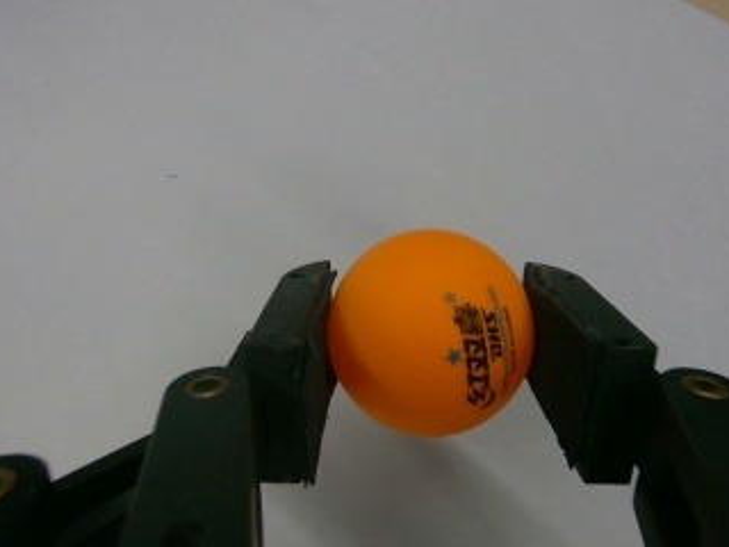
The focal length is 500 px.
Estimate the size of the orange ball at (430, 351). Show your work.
Actual span ~ 3.3 cm
Opposite edges: (430, 231), (430, 434)
Span in the image = 434 - 231 = 203 px
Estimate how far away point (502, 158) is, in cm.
19.1
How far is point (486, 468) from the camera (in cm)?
13.9
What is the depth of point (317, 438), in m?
0.079
